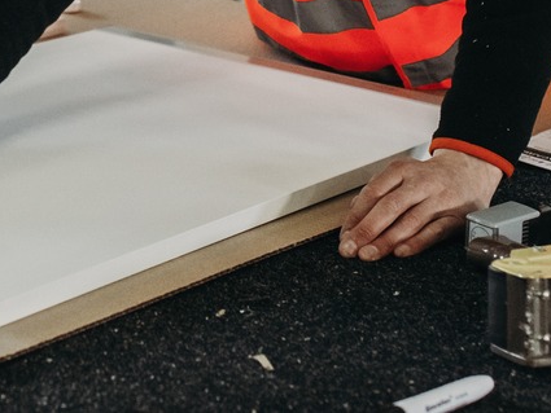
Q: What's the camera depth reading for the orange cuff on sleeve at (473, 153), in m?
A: 1.71 meters or so.
